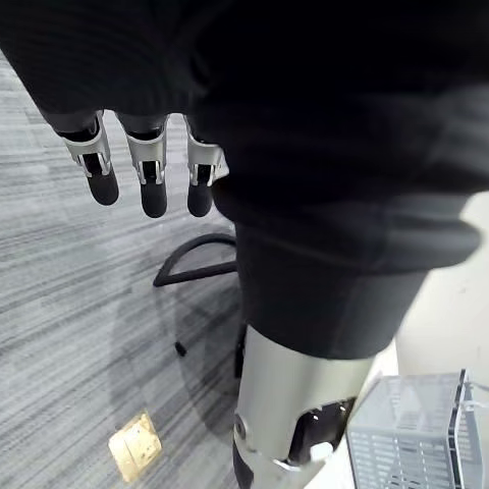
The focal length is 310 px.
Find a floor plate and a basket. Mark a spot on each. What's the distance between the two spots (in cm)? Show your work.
Floor plate: at (133, 446), depth ≈ 71.8 cm
Basket: at (408, 434), depth ≈ 59.1 cm
Gap in the image plane ≈ 56.6 cm
Depth gap = 71.8 - 59.1 = 12.7 cm
Straight-line distance = sqrt(gap in the image plane^2 + depth gap^2) = sqrt(56.6^2 + 12.7^2) = 58.0 cm
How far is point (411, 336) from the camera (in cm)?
111.3
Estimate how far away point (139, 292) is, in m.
0.79
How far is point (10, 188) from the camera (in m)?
0.61
